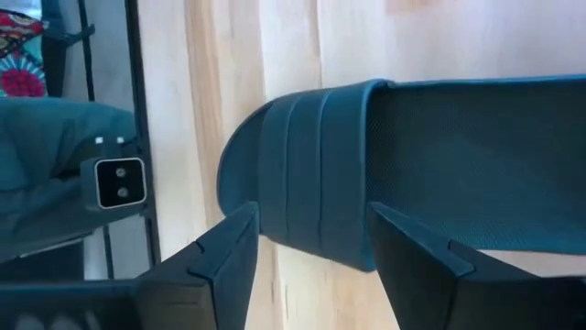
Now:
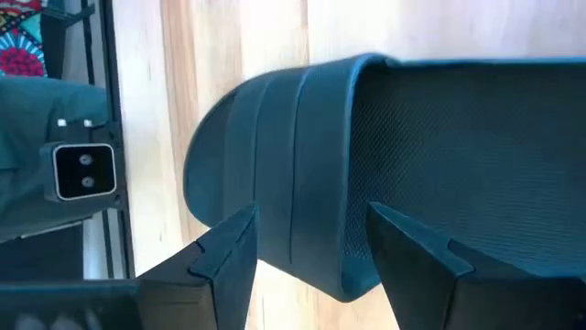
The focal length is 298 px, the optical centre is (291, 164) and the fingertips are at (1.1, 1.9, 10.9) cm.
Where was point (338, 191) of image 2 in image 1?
[358, 189]
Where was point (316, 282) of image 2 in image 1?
[343, 260]
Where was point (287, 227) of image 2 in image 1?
[317, 220]
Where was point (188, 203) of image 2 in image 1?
[221, 206]
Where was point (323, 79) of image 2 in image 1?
[341, 100]
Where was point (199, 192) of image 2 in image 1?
[232, 196]
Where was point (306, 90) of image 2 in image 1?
[327, 108]
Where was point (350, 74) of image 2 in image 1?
[362, 96]
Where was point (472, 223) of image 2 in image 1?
[469, 219]
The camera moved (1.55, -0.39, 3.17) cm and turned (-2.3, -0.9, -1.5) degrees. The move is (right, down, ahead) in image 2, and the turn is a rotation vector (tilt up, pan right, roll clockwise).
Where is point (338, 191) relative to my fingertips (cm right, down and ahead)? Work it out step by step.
Same point in image 1: (358, 189)
Lens distortion: small
Corrected for the turn = (358, 189) rotated by (2.3, 0.9, 1.5) degrees = (362, 179)
Disparity in x = 362 - 338 = 24 px
Pixels from centre = 362 - 291 = 71 px
Depth = (focal length · move right - pixels from centre · move ahead) / disparity = (298 · 1.55 - 71 · 3.17) / 24 = (461.9 - 225.07) / 24 = 236.83 / 24 = 9.9 cm
Right of the camera = (x - centre x) · depth / focal length = (338 - 291) · 9.9 / 298 = 1.6 cm
Down from the camera = (y - centre y) · depth / focal length = (191 - 164) · 9.9 / 298 = 0.9 cm
Offset = (right, down, depth) - fingertips = (1.6, 0.9, 9.9) - (1.1, 1.9, 10.9) = (0.5, -1.0, -1.0) cm
Between the fingers? maybe
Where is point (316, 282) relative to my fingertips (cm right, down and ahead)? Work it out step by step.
Same point in image 1: (343, 260)
Lens distortion: small
Corrected for the turn = (343, 260) rotated by (2.3, 0.9, 1.5) degrees = (345, 249)
Disparity in y = 249 - 282 = -33 px
Pixels from centre = 249 - 164 = 85 px
Depth = (focal length · move down - pixels from centre · move ahead) / disparity = (298 · (-0.39) - 85 · 3.17) / (-33) = (-116.22 - 269.45) / (-33) = -385.67 / (-33) = 11.7 cm
Right of the camera = (x - centre x) · depth / focal length = (316 - 291) · 11.7 / 298 = 1.0 cm
Down from the camera = (y - centre y) · depth / focal length = (282 - 164) · 11.7 / 298 = 4.6 cm
Offset = (right, down, depth) - fingertips = (1.0, 4.6, 11.7) - (1.1, 1.9, 10.9) = (-0.1, 2.7, 0.8) cm
Between the fingers? no
